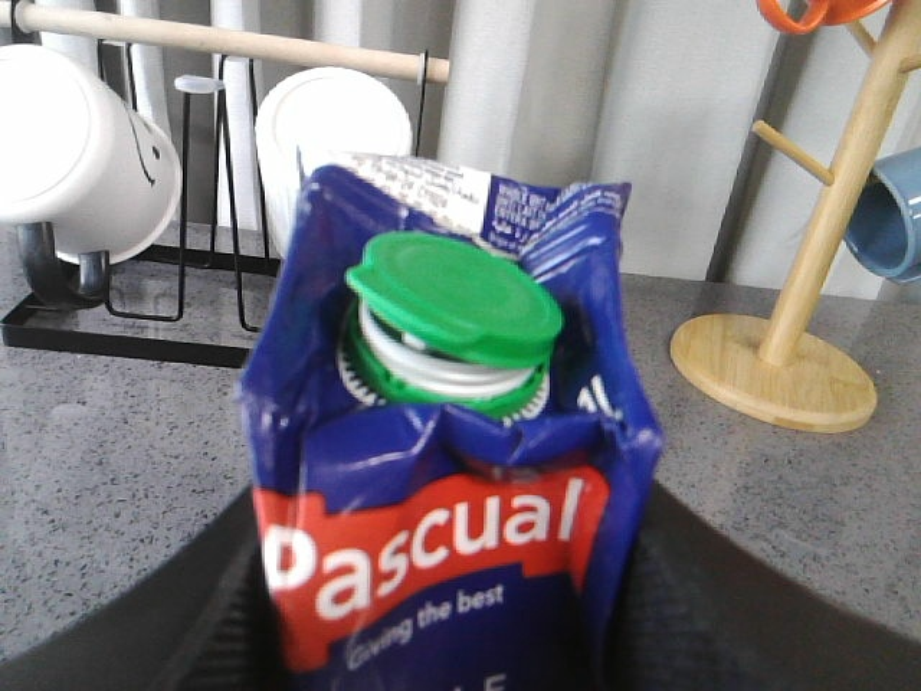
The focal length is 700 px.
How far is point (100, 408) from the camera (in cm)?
36.7
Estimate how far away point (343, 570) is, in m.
0.075
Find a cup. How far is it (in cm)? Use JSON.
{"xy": [324, 111], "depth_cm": 34.3}
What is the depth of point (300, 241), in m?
0.083
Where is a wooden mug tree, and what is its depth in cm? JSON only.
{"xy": [766, 367], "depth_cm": 48.0}
